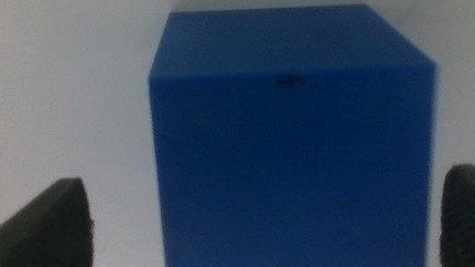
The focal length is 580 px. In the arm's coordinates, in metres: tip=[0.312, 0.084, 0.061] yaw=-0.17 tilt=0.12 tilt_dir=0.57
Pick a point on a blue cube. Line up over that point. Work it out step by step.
Blue cube: pixel (289, 148)
Spot straight below the gripper: (270, 222)
Gap right in the image ≈ 0.004 m
Gap up in the image ≈ 0.018 m
Image right, in the arm's axes = (cos(yaw), sin(yaw)) = (cos(-0.17), sin(-0.17)) = (0.986, -0.169)
Image up, in the arm's axes = (-sin(yaw), cos(yaw)) = (0.169, 0.986)
Move = gap right × image right + gap up × image up = 0.004 × (0.986, -0.169) + 0.018 × (0.169, 0.986) = (0.007, 0.017) m
Goal = tip + move = (0.312, 0.084) + (0.007, 0.017) = (0.319, 0.101) m
Distance to move = √(0.007² + 0.017²) = 0.018 m
Lined up before the move (within 0.02 m)? 0.018 < 0.02, so yes
